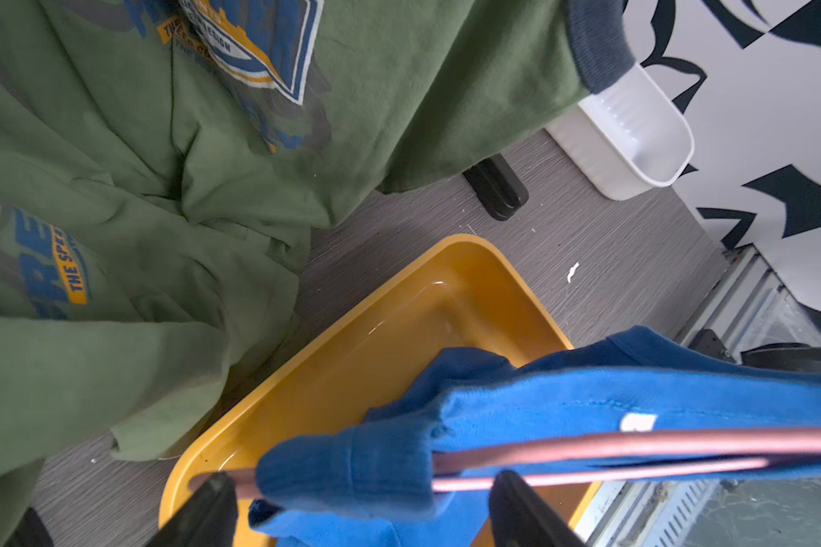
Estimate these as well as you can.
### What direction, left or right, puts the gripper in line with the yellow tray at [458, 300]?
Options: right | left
right

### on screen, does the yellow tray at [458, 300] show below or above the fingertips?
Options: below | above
above

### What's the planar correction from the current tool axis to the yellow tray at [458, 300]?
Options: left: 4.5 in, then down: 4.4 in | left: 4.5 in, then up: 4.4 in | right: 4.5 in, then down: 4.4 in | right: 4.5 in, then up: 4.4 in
right: 4.5 in, then down: 4.4 in

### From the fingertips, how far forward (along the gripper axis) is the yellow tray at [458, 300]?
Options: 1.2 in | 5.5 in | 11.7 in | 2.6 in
11.7 in

